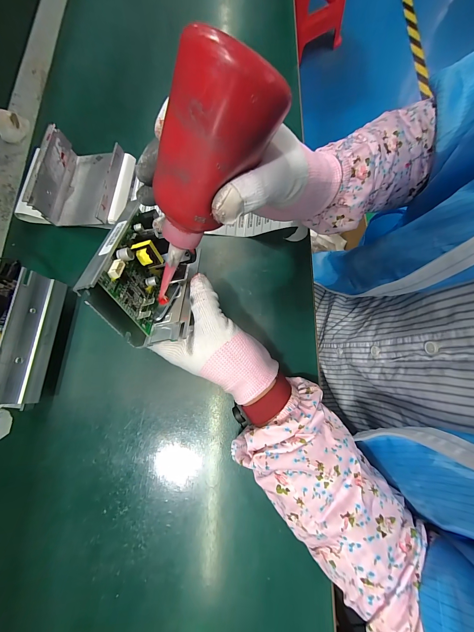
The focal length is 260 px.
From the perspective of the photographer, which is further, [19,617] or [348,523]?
[19,617]

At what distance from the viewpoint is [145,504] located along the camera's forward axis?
268mm

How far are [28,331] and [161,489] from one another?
0.695 feet

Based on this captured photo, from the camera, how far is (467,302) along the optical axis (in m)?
0.201

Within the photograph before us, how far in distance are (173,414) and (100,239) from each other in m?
0.242

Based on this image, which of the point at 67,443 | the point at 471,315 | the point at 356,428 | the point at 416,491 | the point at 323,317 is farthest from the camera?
the point at 323,317

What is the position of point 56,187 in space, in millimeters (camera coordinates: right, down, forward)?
(-231, -164, 334)

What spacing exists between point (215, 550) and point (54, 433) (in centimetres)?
20.7

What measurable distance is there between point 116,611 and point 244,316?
1.013 ft

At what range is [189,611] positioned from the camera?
0.799 ft

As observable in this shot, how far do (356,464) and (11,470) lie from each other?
1.134 ft

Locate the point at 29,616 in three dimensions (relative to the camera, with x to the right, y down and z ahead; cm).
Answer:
(-20.1, 29.1, 25.2)

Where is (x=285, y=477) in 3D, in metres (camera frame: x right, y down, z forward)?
(0.041, 0.135, 0.218)

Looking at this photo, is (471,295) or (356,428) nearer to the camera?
(471,295)

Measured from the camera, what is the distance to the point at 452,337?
20.5cm

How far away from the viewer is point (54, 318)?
29.0 cm

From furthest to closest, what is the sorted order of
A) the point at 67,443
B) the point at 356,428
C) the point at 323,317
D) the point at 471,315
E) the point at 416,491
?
the point at 323,317 → the point at 356,428 → the point at 67,443 → the point at 416,491 → the point at 471,315

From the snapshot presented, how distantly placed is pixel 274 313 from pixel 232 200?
0.174 metres

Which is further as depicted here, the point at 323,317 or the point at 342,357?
the point at 323,317

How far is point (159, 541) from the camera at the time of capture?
0.850ft

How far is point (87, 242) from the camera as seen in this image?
1.117 ft

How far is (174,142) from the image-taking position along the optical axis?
0.479 feet

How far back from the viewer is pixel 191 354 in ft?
0.745
